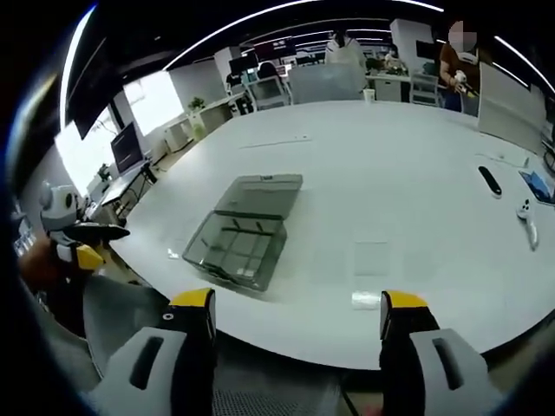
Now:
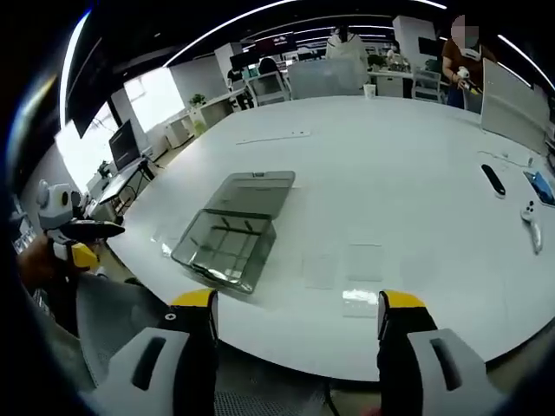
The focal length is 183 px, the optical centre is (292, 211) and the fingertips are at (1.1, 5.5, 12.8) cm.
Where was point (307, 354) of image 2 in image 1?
[319, 346]
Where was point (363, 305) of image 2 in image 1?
[372, 299]
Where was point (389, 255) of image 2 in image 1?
[393, 252]
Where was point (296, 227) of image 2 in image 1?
[305, 227]
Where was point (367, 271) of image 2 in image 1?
[374, 267]
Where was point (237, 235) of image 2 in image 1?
[247, 235]
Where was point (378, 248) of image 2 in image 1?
[383, 245]
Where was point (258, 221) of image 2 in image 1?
[270, 222]
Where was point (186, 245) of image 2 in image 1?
[197, 246]
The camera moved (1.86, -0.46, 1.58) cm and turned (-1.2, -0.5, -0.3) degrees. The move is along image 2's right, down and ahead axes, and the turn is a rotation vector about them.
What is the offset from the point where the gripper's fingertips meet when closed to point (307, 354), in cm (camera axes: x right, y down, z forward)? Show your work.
Same point in image 1: (319, 346)
Lens distortion: too large to triangulate
Estimated depth ≈ 16.7 cm
Right of the camera ≈ 1.8 cm
Down from the camera ≈ 16.9 cm
From the fingertips = (right, down, depth) - fingertips = (1.8, 16.9, 16.7) - (1.1, 5.5, 12.8) = (0.7, 11.4, 3.9) cm
Would closing now pinch that exact spot? no
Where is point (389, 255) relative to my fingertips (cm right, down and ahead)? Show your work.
Same point in image 1: (393, 252)
Lens distortion: too large to triangulate
Estimated depth ≈ 23.0 cm
Right of the camera ≈ 13.9 cm
Down from the camera ≈ 6.3 cm
From the fingertips = (right, down, depth) - fingertips = (13.9, 6.3, 23.0) - (1.1, 5.5, 12.8) = (12.8, 0.8, 10.2) cm
Would closing now pinch that exact spot? no
